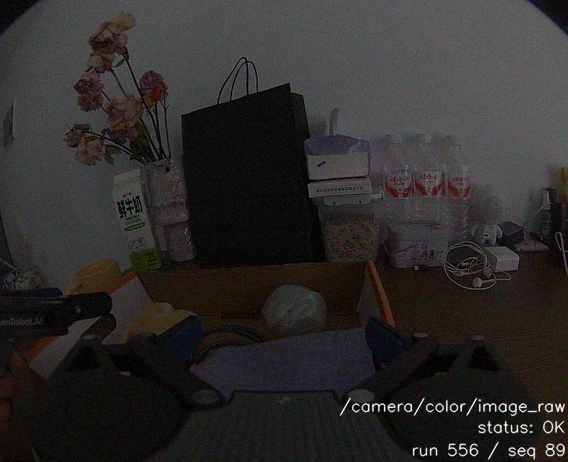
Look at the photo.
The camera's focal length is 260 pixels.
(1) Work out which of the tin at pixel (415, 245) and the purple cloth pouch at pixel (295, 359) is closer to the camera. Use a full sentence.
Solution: Between the tin at pixel (415, 245) and the purple cloth pouch at pixel (295, 359), the lens is nearest to the purple cloth pouch.
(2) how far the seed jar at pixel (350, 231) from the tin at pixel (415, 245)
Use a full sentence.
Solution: Going straight from the seed jar at pixel (350, 231) to the tin at pixel (415, 245) covers 0.114 m.
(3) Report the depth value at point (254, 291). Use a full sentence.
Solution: From the viewpoint of this photo, point (254, 291) is 0.320 m away.
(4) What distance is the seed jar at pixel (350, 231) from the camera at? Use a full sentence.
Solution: The distance from the camera to the seed jar at pixel (350, 231) is 0.433 m.
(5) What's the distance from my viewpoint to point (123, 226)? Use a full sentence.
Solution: Point (123, 226) lies at roughly 0.512 m from the camera.
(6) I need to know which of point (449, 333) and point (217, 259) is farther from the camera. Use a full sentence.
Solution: Looking at point (449, 333) and point (217, 259), the one further back is point (217, 259).
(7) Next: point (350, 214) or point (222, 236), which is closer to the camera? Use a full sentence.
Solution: Comparing how far point (350, 214) and point (222, 236) are from the camera, the nearer is point (350, 214).
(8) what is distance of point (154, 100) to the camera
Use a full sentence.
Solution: Point (154, 100) sits 0.344 m from the camera.
